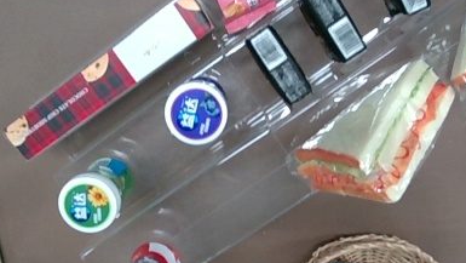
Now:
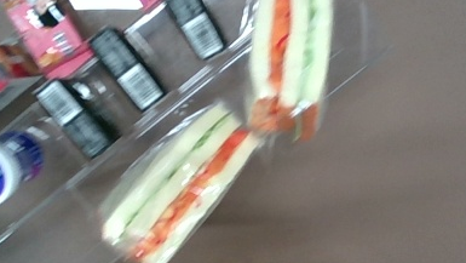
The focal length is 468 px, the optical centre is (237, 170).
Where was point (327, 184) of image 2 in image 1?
[465, 147]
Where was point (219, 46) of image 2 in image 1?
[424, 3]
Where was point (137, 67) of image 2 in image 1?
[345, 19]
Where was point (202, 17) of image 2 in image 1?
out of view
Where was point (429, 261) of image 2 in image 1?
out of view
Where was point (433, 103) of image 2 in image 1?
out of view
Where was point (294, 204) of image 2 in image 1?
[432, 164]
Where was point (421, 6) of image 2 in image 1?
out of view
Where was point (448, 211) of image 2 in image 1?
out of view
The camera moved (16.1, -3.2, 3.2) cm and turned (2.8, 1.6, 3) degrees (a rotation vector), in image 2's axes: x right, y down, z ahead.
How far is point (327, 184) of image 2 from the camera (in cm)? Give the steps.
Same point in image 1: (465, 147)
Lens distortion: small
Without the rotation = (465, 147) rotated by (-2.8, -1.6, -3) degrees = (448, 159)
Disparity in x = 448 - 327 = 121 px
Pixels from centre = 448 - 237 = 211 px
Depth = (focal length × move right - pixels from centre × move ahead) / disparity = (468 × 16.1 - 211 × 3.2) / 121 = (7534.8 - 675.2) / 121 = 6859.6 / 121 = 56.7 cm
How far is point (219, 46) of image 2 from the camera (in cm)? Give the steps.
Same point in image 1: (424, 3)
Lens distortion: small
Without the rotation = (424, 3) rotated by (-2.8, -1.6, -3) degrees = (398, 21)
Disparity in x = 398 - 219 = 179 px
Pixels from centre = 398 - 237 = 161 px
Depth = (focal length × move right - pixels from centre × move ahead) / disparity = (468 × 16.1 - 161 × 3.2) / 179 = (7534.8 - 515.2) / 179 = 7019.6 / 179 = 39.2 cm
